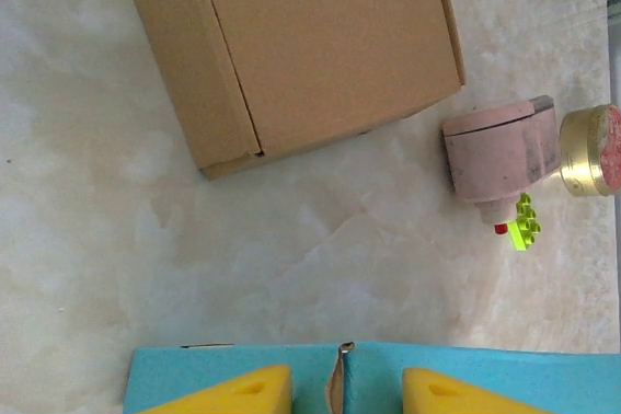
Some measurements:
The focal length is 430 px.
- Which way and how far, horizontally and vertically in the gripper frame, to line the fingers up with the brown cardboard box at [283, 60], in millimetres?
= left: 25, up: 58
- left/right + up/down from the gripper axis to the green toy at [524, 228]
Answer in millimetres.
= right: 156, down: 92
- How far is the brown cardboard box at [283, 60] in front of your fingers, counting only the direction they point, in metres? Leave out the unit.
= 0.110
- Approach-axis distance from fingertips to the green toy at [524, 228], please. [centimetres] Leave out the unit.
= 27.3
